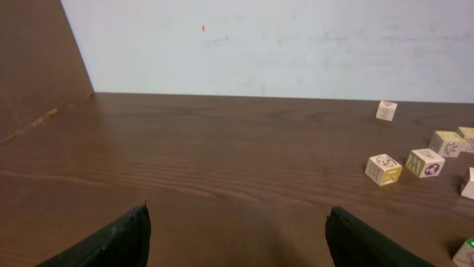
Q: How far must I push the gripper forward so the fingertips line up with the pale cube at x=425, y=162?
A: 20.9 centimeters
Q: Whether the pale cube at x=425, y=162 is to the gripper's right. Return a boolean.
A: true
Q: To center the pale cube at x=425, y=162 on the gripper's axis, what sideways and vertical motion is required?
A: right: 25.9 centimeters, down: 10.9 centimeters
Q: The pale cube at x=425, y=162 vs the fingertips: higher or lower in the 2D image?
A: higher
